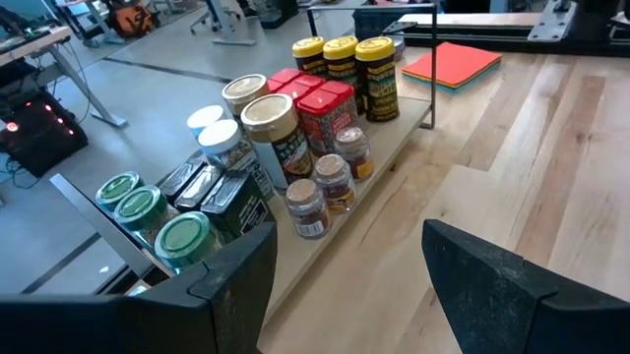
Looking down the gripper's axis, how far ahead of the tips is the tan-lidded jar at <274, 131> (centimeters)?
Still 22.8 centimeters.
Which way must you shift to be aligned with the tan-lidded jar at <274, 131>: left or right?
Easy: left.
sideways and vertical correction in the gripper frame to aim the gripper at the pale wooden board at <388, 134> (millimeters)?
The gripper should go 86 millimeters to the right and 35 millimeters down.
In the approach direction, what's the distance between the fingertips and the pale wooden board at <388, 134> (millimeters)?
Approx. 336 millimeters.
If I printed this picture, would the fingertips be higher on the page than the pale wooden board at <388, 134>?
No.
